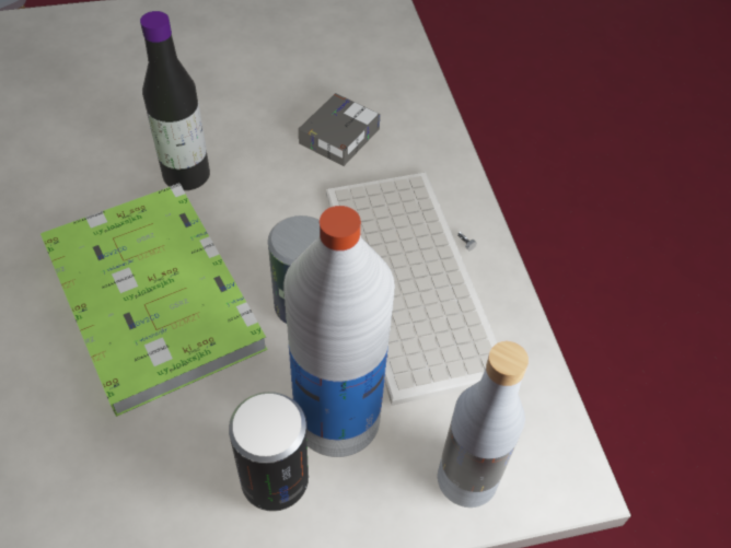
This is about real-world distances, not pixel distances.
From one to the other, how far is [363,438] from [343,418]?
63 mm

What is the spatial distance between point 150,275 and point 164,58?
235 mm

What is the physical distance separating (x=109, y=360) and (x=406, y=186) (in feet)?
1.338

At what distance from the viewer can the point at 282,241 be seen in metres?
0.811

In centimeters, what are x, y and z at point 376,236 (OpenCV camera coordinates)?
(1.4, -4.4, 95.4)

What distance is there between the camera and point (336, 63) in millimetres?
1164

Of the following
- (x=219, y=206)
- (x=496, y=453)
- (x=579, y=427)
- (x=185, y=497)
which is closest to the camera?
(x=496, y=453)

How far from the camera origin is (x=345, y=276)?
59.9 cm

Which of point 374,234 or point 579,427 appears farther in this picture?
point 374,234

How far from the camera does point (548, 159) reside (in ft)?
7.412

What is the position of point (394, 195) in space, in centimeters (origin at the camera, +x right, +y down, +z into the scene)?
(3.6, -9.7, 99.4)

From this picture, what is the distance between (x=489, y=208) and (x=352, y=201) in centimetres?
17.1

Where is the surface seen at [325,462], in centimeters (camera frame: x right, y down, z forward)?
(-4.0, 18.6, 80.2)

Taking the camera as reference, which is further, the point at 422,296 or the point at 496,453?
the point at 422,296

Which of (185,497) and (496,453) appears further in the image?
(185,497)

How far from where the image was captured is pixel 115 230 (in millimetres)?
934

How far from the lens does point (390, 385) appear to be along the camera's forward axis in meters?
0.840

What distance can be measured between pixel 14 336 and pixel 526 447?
0.556 meters

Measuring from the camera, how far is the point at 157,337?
850mm

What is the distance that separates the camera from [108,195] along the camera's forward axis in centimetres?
100.1

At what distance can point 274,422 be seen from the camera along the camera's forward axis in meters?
0.692

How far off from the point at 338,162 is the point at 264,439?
18.10 inches

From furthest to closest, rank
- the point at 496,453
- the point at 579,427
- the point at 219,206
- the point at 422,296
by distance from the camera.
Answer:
the point at 219,206 → the point at 422,296 → the point at 579,427 → the point at 496,453
